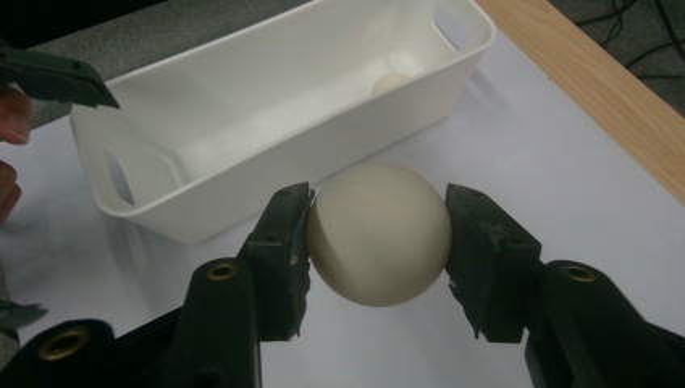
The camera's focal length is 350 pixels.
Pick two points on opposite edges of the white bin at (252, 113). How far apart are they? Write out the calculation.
True span ≈ 27.6 cm
Edge pixels: (90, 186), (492, 25)
Span in pixels = √((492 - 90)² + (186 - 25)²) = 433 px
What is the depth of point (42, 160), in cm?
31.3
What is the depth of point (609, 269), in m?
0.271
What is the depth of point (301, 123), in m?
0.323
